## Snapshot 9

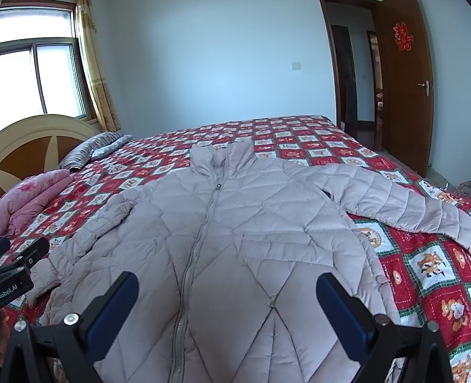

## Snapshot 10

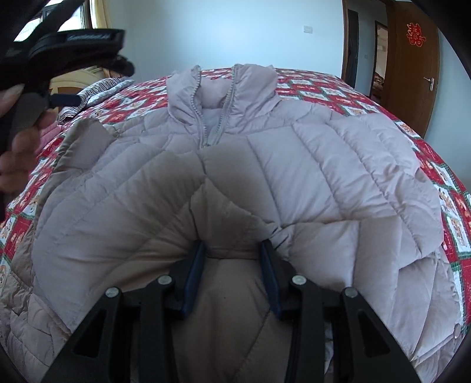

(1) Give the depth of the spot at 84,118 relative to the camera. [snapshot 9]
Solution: approx. 1714 millimeters
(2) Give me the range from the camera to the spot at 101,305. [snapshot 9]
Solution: approx. 66 millimeters
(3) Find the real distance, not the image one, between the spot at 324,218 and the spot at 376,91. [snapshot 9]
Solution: approx. 4597 millimeters
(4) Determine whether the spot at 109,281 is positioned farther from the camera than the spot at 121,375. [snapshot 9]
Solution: yes
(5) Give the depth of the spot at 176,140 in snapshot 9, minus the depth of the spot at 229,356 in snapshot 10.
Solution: 1209 millimeters
